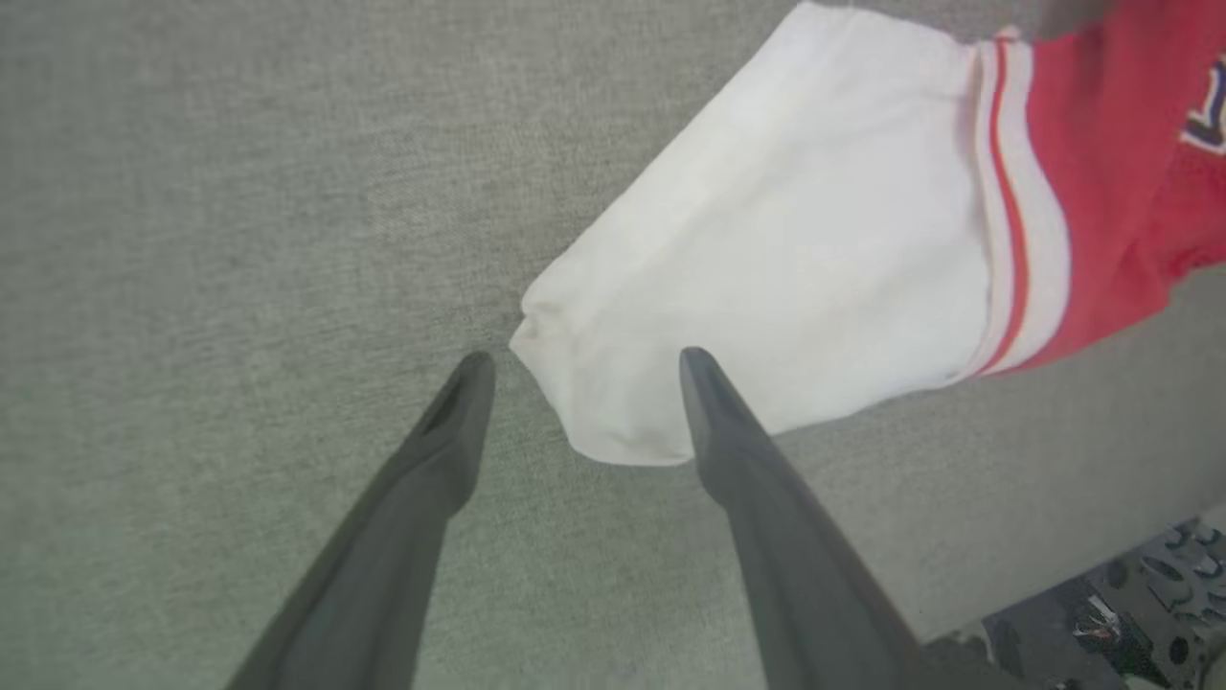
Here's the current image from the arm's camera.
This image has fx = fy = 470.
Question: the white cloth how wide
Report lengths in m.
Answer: Roughly 0.10m.

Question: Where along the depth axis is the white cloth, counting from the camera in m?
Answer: Roughly 0.13m.

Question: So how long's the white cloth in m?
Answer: Roughly 0.15m.

